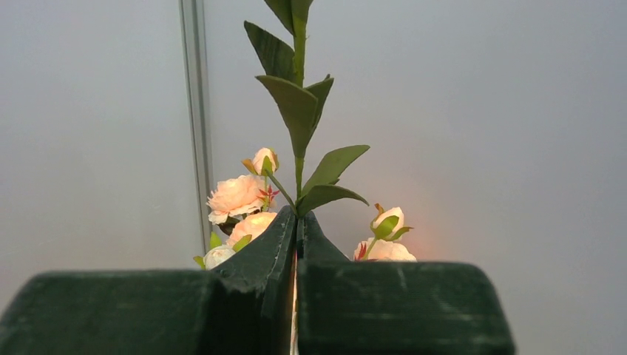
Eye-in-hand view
[request] Is the leafy peach rose branch located at <299, 111> nearer to the camera than the spot at <32, 213>, or the other way round?
A: the spot at <32, 213>
B: the leafy peach rose branch located at <299, 111>
[reply] B
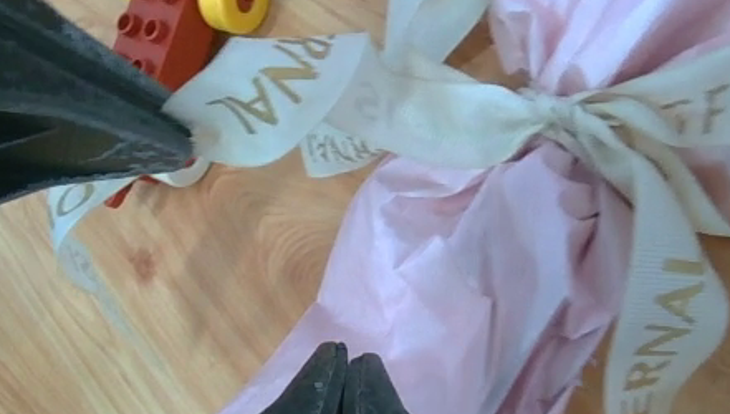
[request] Is the spot at <489, 138> nearer to the camera than the spot at <335, 211>, or the other way round?
A: the spot at <489, 138>
B: the spot at <335, 211>
[reply] A
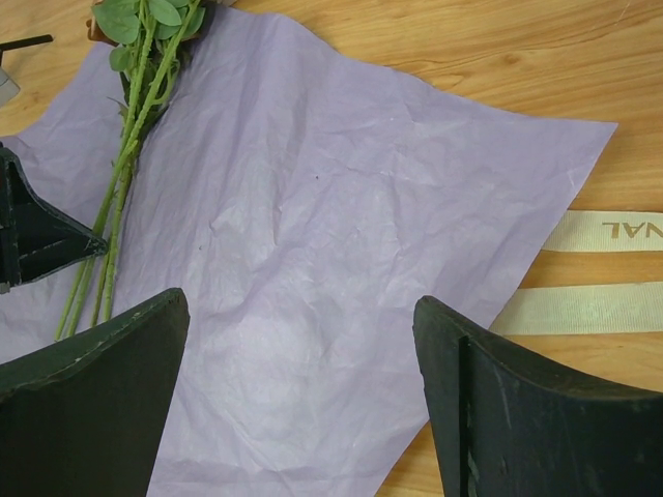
[request] Is the spot at <395, 83> nearer to the camera than the spot at <396, 363>, or the other way round?
A: the spot at <396, 363>
B: the spot at <395, 83>
[reply] A
